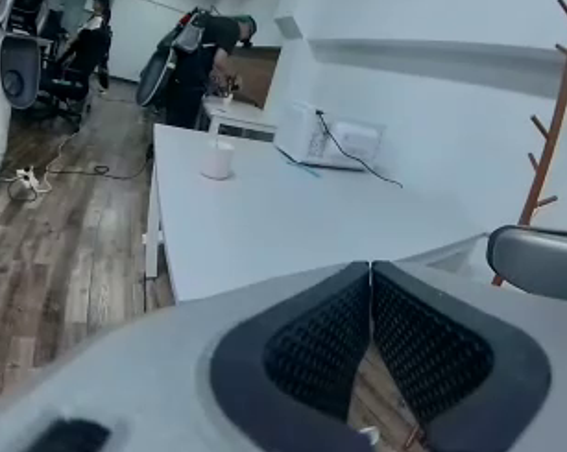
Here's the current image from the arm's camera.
How far does the camera sit from the spot at pixel x=529, y=24 in cm? Just the number. 58.7
Please tell me the depth of the spot at pixel x=178, y=106 as seen from the camera. Answer in cm. Just the number. 189.7
For this image, determine the depth of the spot at pixel x=290, y=124. Answer in cm. Just the number. 117.0
Give me the depth of the spot at pixel x=451, y=54. Answer in cm. Just the number. 100.3
Estimate the distance that separates the spot at pixel x=185, y=227 and the spot at pixel x=529, y=24. Answer in cm. Just the number. 131.3
